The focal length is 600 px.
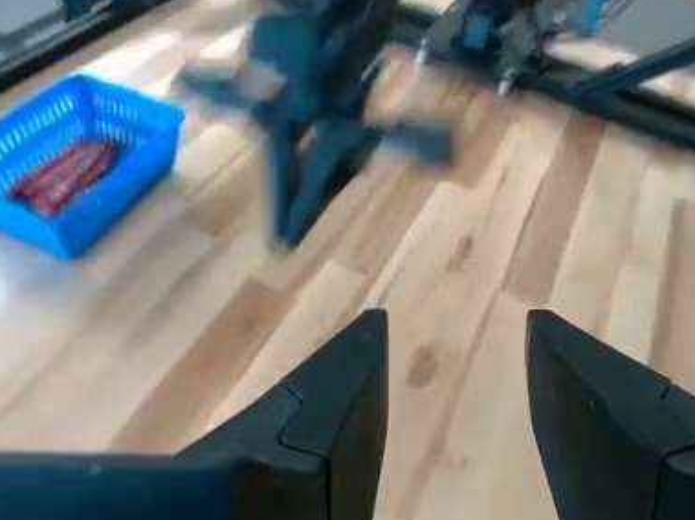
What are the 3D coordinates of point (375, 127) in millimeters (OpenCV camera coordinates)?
(17, -80, 354)

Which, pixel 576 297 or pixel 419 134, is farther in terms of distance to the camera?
pixel 576 297

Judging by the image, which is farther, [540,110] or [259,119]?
[540,110]

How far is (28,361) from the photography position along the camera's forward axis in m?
0.416

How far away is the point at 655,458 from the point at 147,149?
478 mm

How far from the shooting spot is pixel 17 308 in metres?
0.442

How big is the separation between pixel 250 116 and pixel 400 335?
193 mm

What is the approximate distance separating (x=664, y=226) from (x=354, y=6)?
389 mm

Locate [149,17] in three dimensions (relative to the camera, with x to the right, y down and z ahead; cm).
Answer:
(-23.1, -28.6, 71.1)

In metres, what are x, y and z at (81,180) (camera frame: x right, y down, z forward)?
(-0.217, -0.066, 0.509)

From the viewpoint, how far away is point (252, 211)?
1.710ft

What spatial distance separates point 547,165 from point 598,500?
0.566 m

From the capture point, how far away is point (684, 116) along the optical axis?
652 millimetres

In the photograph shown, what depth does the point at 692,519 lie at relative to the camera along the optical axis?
5.3cm

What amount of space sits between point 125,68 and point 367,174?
288 millimetres

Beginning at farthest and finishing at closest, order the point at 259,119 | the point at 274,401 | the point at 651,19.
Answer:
the point at 651,19 → the point at 259,119 → the point at 274,401

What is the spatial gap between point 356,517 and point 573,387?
0.033 meters

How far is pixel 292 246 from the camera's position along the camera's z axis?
378 mm

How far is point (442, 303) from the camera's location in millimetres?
472

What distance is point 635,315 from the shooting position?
476mm

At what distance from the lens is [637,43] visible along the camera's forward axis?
2.529 meters

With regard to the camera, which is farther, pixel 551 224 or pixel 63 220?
pixel 551 224

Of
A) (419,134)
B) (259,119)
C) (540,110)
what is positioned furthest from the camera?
(540,110)
